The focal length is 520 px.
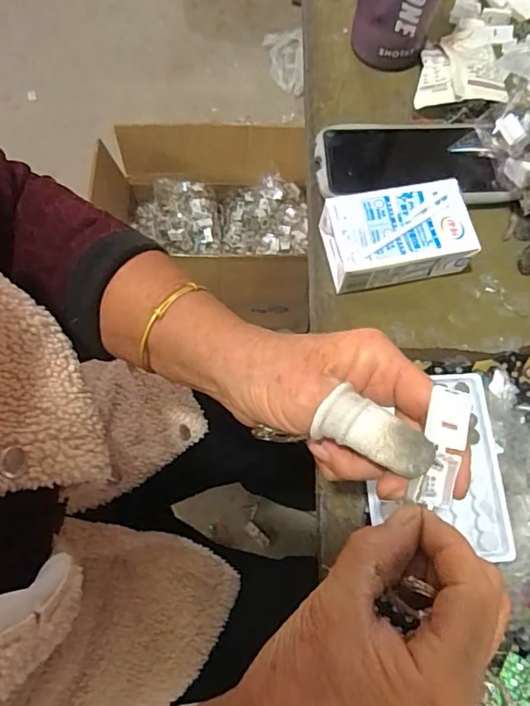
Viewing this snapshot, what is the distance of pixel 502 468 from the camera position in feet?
1.21

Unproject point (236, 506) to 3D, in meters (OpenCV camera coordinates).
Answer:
(-0.058, 0.309, 1.036)

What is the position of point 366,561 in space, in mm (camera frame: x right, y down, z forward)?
(41, 85, 211)

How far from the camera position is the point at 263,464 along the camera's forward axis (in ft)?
1.97

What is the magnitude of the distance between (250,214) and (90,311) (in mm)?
775

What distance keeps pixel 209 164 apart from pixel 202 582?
0.81 meters

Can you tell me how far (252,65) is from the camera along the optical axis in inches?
54.18

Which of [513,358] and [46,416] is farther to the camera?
[513,358]

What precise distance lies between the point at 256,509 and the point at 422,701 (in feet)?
2.91

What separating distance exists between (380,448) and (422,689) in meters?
0.09

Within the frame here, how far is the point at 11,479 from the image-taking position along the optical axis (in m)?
0.27

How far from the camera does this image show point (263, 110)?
1359 millimetres

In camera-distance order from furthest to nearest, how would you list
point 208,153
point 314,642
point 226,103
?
point 226,103, point 208,153, point 314,642

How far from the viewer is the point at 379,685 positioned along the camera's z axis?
186 millimetres

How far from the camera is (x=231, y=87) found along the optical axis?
1360 mm

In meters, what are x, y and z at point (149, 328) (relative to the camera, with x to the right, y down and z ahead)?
(-0.067, -0.014, 0.297)

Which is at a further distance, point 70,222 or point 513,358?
point 513,358

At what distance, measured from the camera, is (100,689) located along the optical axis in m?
0.42

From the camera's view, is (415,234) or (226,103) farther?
(226,103)

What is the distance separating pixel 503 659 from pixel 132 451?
31.3 centimetres

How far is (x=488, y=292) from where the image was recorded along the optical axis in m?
0.43

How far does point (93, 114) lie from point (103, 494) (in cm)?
134.0

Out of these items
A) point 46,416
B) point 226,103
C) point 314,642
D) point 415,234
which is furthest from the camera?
point 226,103
